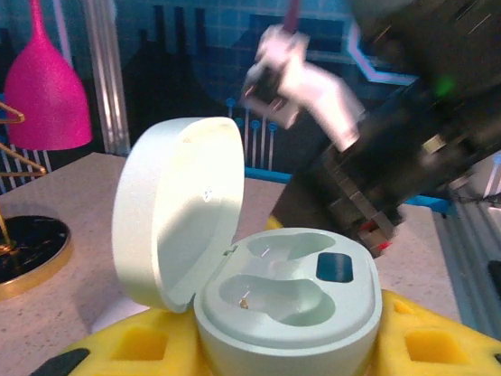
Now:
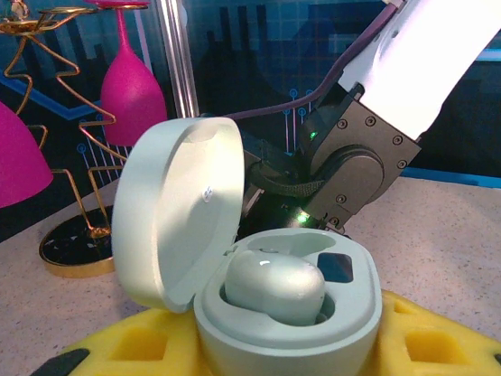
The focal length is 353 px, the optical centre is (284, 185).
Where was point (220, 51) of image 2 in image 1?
[153, 52]
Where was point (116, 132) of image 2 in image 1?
[25, 133]
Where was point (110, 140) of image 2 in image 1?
[16, 142]
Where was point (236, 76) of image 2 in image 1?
[169, 79]
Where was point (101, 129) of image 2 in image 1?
[4, 129]
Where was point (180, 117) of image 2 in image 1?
[103, 118]
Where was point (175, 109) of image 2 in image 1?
[98, 111]
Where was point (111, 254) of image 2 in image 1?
[10, 277]
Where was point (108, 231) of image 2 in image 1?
[10, 247]
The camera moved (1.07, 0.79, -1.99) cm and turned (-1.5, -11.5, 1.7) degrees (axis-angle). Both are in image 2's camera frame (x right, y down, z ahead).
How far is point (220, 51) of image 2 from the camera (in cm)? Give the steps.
Same point in image 1: (153, 52)
Lens distortion: small
Without the rotation = (153, 52) rotated by (1.5, 11.5, -1.7) degrees = (224, 51)
Shift in x = 224 − 220 = 4 px, too small to triangulate
Estimated depth ≈ 76.5 cm
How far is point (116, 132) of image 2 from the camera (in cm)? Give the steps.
Same point in image 1: (25, 133)
Lens distortion: small
Without the rotation = (25, 133) rotated by (1.5, 11.5, -1.7) degrees = (119, 136)
Shift in y = 136 − 132 = 4 px, too small to triangulate
Estimated depth ≈ 43.9 cm
